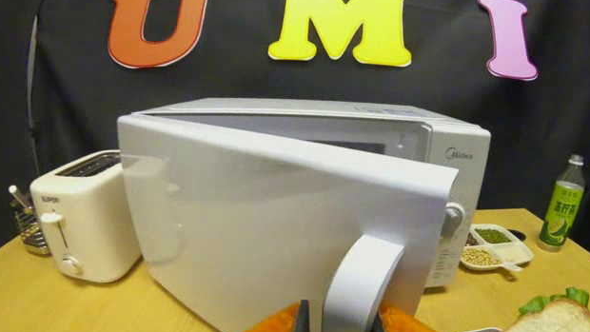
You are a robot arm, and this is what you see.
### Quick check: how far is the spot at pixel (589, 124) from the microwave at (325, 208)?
102.3 centimetres

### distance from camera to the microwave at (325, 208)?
14.2 centimetres

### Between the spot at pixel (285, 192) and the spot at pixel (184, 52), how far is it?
67.9 centimetres

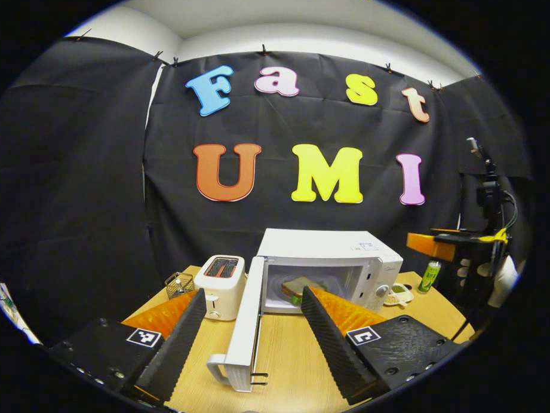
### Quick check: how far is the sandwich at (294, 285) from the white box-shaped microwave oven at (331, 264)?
19.6 centimetres

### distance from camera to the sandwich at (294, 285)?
58.6 centimetres

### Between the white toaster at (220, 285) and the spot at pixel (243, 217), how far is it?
45.2 centimetres

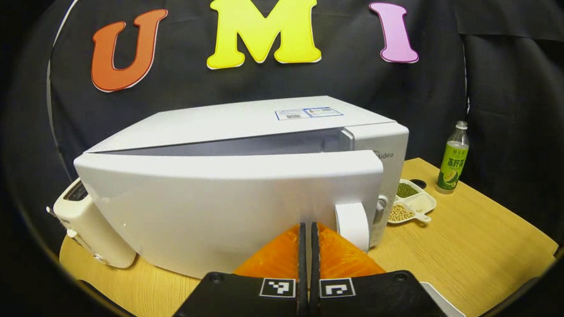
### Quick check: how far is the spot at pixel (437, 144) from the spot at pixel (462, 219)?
49.3 centimetres

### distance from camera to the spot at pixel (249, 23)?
48.2 centimetres

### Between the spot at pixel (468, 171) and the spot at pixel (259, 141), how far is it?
96.5 centimetres

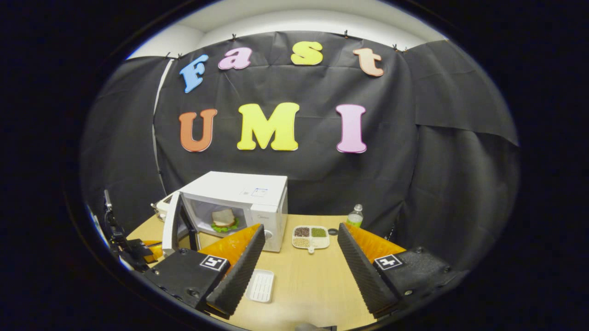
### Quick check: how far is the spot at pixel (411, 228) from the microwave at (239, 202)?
97.9 centimetres

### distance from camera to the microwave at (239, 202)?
43.1 centimetres

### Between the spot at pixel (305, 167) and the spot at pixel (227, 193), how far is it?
45.5 centimetres

